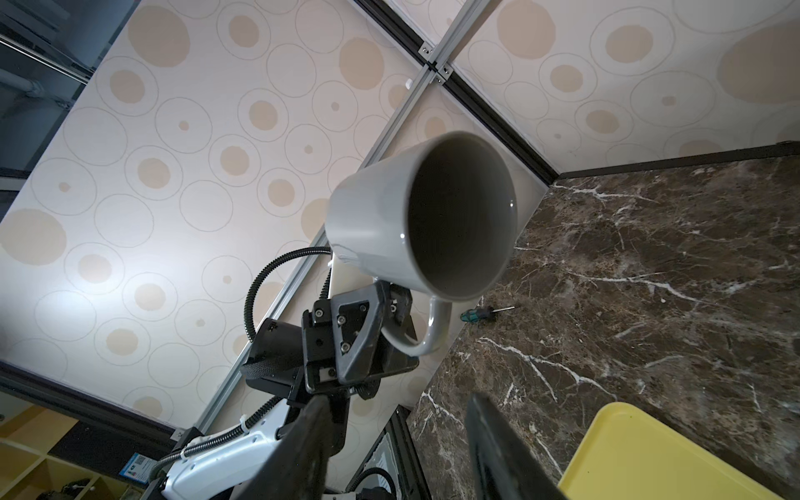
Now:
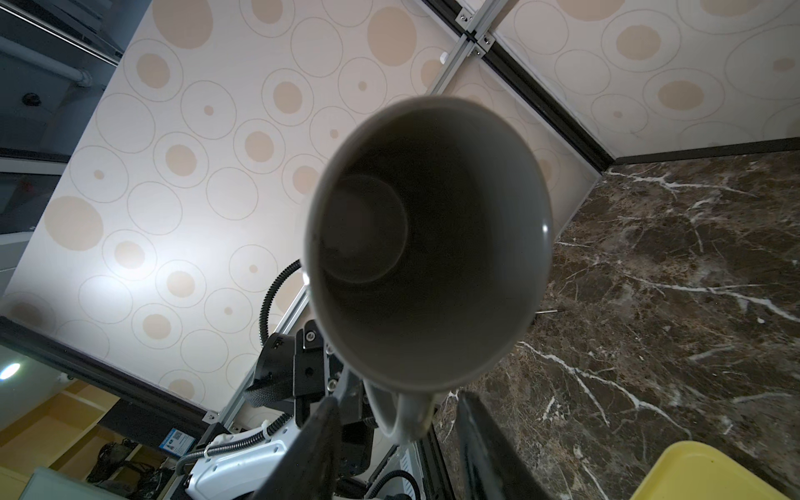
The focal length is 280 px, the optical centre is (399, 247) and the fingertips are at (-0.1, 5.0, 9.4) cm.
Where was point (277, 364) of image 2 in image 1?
[270, 346]
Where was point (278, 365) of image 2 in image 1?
[272, 347]
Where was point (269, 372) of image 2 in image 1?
[264, 351]
